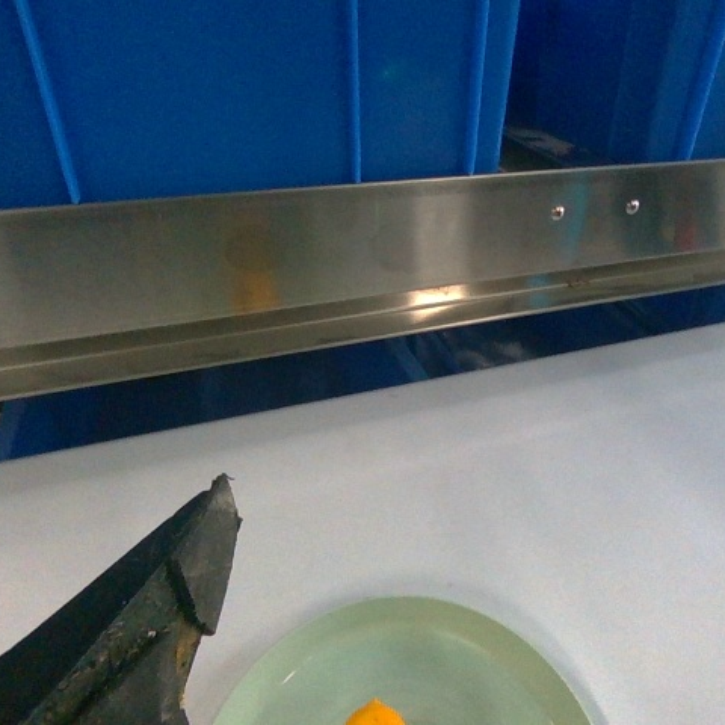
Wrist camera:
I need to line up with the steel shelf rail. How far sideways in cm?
Left: 18.7 centimeters
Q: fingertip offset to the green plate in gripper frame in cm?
Left: 0.1 centimeters, down: 21.3 centimeters, forward: 11.7 centimeters
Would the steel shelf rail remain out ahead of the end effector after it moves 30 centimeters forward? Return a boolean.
False
